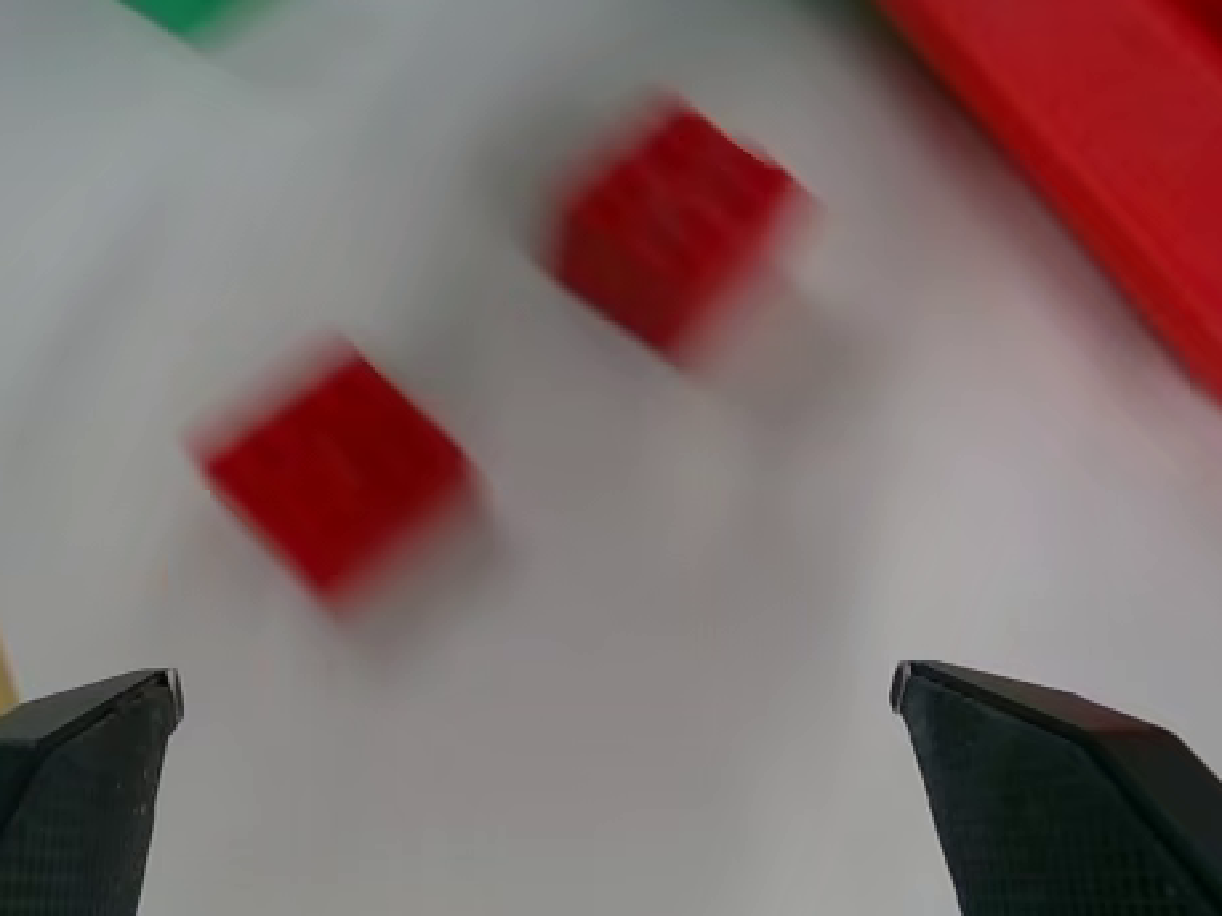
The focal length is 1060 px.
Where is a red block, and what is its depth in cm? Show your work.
Pixel: (344, 469)
Edge pixels: (259, 531), (408, 403)
Apparent size = √((408 - 259)² + (531 - 403)²) = 196 px
Physical size ≈ 3.0 cm
Depth = focal length · physical size / apparent size = 1060 · 3.0 / 196 = 16.2 cm
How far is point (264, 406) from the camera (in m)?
0.163
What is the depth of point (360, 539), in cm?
15.6
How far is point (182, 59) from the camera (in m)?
0.210
